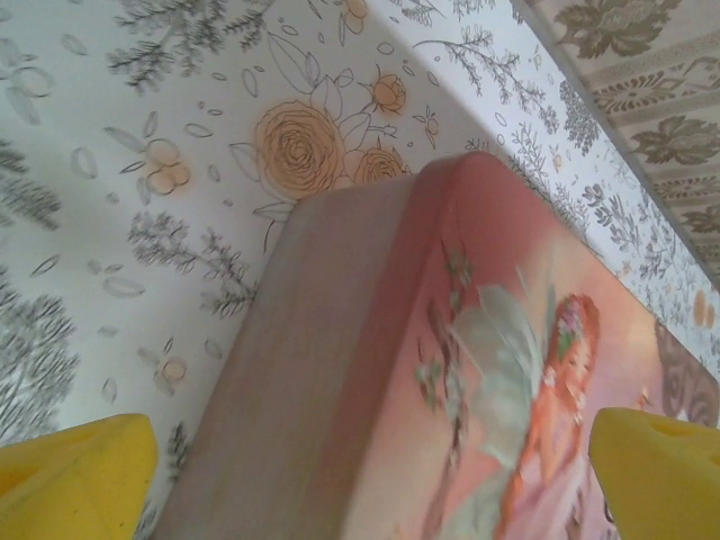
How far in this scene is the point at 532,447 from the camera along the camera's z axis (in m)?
0.124

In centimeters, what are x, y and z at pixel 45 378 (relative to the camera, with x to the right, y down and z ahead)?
(-9.2, 3.1, 12.5)

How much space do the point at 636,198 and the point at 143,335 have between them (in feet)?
1.263

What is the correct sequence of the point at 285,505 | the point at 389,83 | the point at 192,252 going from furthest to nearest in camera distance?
the point at 389,83
the point at 192,252
the point at 285,505

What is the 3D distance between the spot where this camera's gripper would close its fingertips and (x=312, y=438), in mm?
16

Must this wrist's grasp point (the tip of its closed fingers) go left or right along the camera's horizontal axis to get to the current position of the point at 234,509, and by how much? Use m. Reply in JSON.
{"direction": "left", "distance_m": 0.035}

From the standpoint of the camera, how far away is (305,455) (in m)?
0.100

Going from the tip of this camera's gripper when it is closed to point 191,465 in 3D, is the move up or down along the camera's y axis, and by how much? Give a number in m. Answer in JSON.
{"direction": "down", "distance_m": 0.030}

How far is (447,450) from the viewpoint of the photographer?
0.101 meters

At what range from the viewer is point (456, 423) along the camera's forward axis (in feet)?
0.337

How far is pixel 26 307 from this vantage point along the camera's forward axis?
122 millimetres

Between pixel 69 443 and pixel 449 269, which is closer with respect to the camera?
pixel 69 443

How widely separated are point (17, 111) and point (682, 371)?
27.2cm

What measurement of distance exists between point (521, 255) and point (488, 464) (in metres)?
0.055

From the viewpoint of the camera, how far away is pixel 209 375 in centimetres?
15.5

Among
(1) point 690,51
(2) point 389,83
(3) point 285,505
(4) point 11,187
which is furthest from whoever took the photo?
(1) point 690,51

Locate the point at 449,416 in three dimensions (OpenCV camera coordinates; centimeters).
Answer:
(2.0, 3.4, 10.1)

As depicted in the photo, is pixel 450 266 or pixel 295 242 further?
pixel 295 242

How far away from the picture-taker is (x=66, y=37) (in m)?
0.126

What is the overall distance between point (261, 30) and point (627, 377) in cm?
18.9

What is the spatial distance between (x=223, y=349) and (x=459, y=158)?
0.105m

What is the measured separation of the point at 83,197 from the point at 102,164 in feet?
0.038

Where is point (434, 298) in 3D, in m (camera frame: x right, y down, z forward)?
(0.016, 0.006, 0.099)

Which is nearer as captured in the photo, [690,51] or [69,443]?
[69,443]

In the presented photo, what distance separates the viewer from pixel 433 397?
0.098 metres

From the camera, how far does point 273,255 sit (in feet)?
0.542

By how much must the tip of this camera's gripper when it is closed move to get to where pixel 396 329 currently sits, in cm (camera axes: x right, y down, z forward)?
(0.5, -2.2, 0.1)
